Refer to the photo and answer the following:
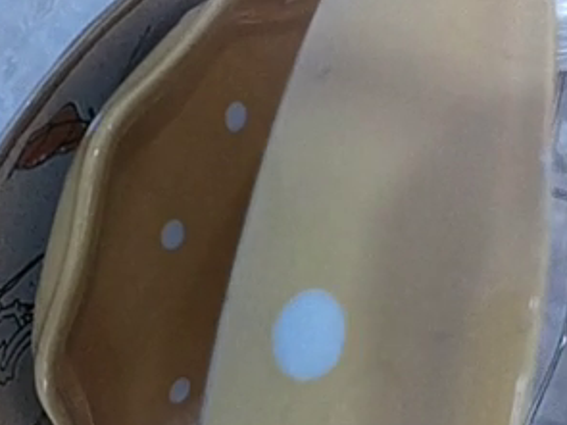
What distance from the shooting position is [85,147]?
5.40 inches

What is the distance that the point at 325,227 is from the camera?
62 millimetres

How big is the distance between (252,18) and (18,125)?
61mm

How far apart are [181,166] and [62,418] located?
0.067 m

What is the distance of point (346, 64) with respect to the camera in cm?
7.0

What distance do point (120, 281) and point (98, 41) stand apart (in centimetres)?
5.6

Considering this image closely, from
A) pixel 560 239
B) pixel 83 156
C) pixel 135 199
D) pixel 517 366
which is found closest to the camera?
pixel 517 366

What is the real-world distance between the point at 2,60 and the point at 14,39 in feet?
0.051

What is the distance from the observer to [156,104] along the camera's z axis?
0.146 meters

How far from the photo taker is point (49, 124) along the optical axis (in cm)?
14.4

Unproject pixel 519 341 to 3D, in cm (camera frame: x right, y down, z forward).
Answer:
(1.8, 1.0, 5.0)

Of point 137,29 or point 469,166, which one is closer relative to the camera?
point 469,166

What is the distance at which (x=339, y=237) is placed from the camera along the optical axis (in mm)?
61

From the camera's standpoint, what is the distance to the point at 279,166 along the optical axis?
6.9 centimetres

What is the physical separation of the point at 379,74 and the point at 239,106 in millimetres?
111

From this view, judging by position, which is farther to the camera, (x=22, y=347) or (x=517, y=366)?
(x=22, y=347)

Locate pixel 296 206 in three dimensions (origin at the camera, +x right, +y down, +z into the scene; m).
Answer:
(0.001, -0.001, 0.065)

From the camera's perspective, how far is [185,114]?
0.527 ft

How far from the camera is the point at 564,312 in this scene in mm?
275

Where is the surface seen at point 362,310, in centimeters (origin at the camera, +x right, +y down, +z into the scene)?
(0.7, 0.8, 5.7)

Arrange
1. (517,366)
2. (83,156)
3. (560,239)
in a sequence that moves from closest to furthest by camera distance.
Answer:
(517,366)
(83,156)
(560,239)

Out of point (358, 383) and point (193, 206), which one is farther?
point (193, 206)
